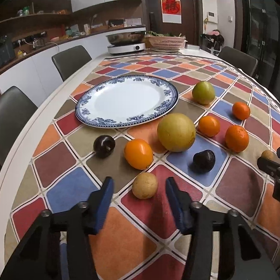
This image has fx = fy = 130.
From where this photo was taken, how far away is the big yellow-green fruit at (x=176, y=132)?
A. 80.3 centimeters
B. 25.5 centimeters
C. 45.2 centimeters
D. 14.4 centimeters
Answer: D.
Is the point at (x=68, y=237) or the plate at (x=89, y=120) the nearer one?
A. the plate at (x=89, y=120)
B. the point at (x=68, y=237)
Answer: B.
What distance is the small tan fruit at (x=145, y=185) from the camera at?
A. 12.1 centimeters
B. 43.8 centimeters
C. 23.0 centimeters
D. 83.5 centimeters
Answer: A.
I want the depth gap: how far behind the point at (x=147, y=216) is the orange at (x=138, y=154)?
A. 2.5 centimeters
B. 1.2 centimeters
C. 5.3 centimeters
Answer: A.
In the actual world, the point at (x=220, y=88) is how far from the big yellow-green fruit at (x=176, y=132)?
A. 40.2 centimeters
B. 56.6 centimeters
C. 79.9 centimeters
D. 28.5 centimeters
Answer: D.
What's the depth to the dark plum at (x=104, y=146)?
A. 16.3 centimeters
B. 8.7 centimeters
Answer: A.
between the point at (x=180, y=206) and the point at (x=84, y=178) which is further from camera
A. the point at (x=84, y=178)
B. the point at (x=180, y=206)
Answer: A.
Which is further off, the point at (x=220, y=88) or the point at (x=208, y=136)?
A. the point at (x=220, y=88)
B. the point at (x=208, y=136)
Answer: A.
